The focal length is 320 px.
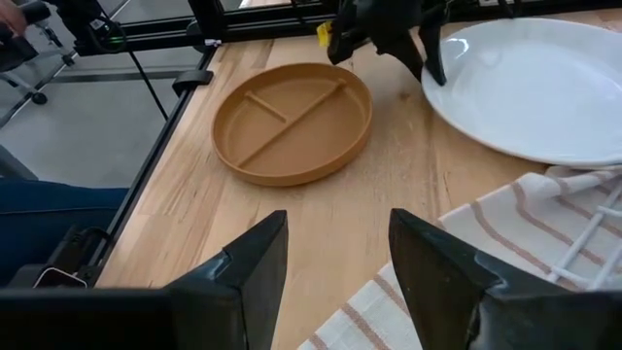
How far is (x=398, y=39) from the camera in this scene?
0.321 meters

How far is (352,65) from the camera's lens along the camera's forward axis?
425mm

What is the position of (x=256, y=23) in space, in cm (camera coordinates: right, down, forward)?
(-9.3, -24.5, 50.4)

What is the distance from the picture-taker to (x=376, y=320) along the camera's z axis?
22.4 cm

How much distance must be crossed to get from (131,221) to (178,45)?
333mm

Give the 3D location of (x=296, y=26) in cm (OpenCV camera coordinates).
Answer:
(-2.6, -23.1, 48.6)

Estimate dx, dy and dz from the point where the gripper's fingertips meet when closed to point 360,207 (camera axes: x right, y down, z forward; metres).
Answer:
(0.032, 0.011, 0.177)

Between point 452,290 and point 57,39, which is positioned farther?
point 57,39

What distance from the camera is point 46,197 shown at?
1.549 feet

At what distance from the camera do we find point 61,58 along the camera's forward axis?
225.0 cm

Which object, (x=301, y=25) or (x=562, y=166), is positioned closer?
(x=562, y=166)

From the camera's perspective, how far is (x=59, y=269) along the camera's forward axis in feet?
0.840

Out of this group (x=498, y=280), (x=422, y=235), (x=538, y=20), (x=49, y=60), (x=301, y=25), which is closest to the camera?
(x=498, y=280)

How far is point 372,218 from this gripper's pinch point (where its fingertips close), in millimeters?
174

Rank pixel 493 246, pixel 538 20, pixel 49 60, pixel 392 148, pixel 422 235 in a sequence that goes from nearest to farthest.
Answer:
1. pixel 422 235
2. pixel 493 246
3. pixel 392 148
4. pixel 538 20
5. pixel 49 60

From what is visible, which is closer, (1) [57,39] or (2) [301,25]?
(2) [301,25]

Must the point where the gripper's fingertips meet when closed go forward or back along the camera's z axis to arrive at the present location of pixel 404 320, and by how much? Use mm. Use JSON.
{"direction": "forward", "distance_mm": 112}

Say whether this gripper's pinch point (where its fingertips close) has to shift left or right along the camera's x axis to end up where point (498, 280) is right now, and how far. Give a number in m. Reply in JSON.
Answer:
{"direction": "right", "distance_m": 0.026}

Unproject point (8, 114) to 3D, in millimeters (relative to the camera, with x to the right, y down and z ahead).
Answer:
(-1900, -379, 1928)

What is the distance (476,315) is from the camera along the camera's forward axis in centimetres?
6.1

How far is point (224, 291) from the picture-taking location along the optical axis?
5.6cm

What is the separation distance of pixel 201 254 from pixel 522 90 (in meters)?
0.372

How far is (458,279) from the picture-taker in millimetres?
66

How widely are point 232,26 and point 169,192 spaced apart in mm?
312

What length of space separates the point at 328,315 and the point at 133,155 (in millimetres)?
1564

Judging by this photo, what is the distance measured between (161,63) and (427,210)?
7.054 feet

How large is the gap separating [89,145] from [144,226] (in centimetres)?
165.1
